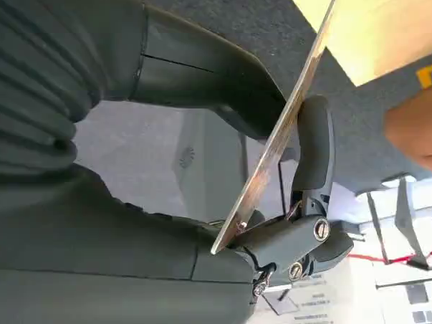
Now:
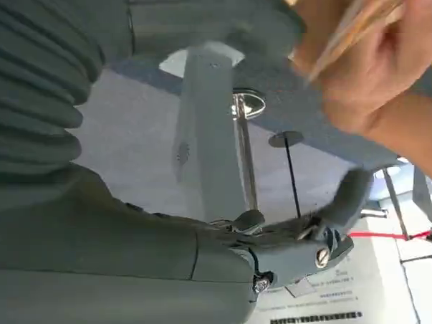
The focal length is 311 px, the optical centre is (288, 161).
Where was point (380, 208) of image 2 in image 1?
[359, 231]
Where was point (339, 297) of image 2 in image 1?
[314, 320]
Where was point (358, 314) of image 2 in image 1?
out of view
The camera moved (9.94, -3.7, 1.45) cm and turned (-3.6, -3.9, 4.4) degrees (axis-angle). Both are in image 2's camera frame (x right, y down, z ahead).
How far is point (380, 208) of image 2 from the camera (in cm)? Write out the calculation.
In image 1: (359, 231)
Lens distortion: small
With the camera's turn undone = (359, 231) rotated by (3.6, 3.9, -4.4) degrees = (385, 205)
Parallax in x = 385 - 380 = 5 px, too small to triangulate
Estimated depth ≈ 519.2 cm
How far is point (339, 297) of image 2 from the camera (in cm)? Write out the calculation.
In image 1: (314, 320)
Lens distortion: small
With the camera's turn undone = (314, 320) rotated by (3.6, 3.9, -4.4) degrees = (346, 294)
Parallax in x = 346 - 339 = 7 px, too small to triangulate
Estimated depth ≈ 506.8 cm
